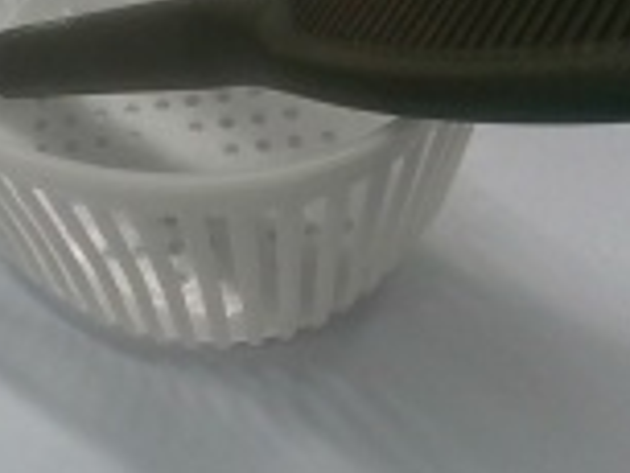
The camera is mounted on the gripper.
The white basket at <199, 199> sits 12.4 centimetres from the camera.
Comparing the spot at pixel <615, 10> with the spot at pixel <545, 466>, the object at greater depth is the spot at pixel <545, 466>.
Comparing how far the spot at pixel <512, 318> and the dark comb at <586, 2> are from the camera, the farther is the spot at pixel <512, 318>.
From the lens, the spot at pixel <253, 203> is about 12.6 centimetres away.
The depth of the spot at pixel <590, 273> is 21.7 centimetres.
Between the spot at pixel <170, 454> and the spot at pixel <162, 277>, the one closer to the camera is the spot at pixel <162, 277>.
The straight-line distance between the white basket at <199, 199> and the spot at pixel <512, 318> is 10.9 centimetres.
